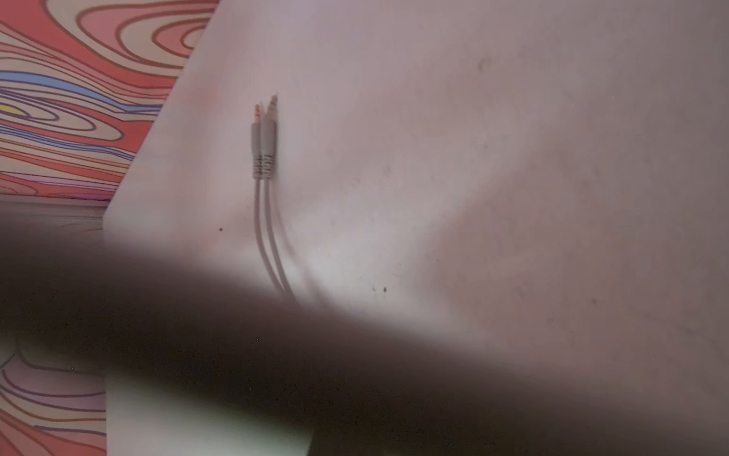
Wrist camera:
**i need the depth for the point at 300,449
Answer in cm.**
16.9 cm

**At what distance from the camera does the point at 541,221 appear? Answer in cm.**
9.6 cm

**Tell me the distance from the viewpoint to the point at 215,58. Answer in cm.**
25.3 cm

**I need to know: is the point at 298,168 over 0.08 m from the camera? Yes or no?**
yes

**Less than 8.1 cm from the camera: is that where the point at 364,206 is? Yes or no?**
no

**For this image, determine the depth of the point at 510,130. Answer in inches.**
4.0 in

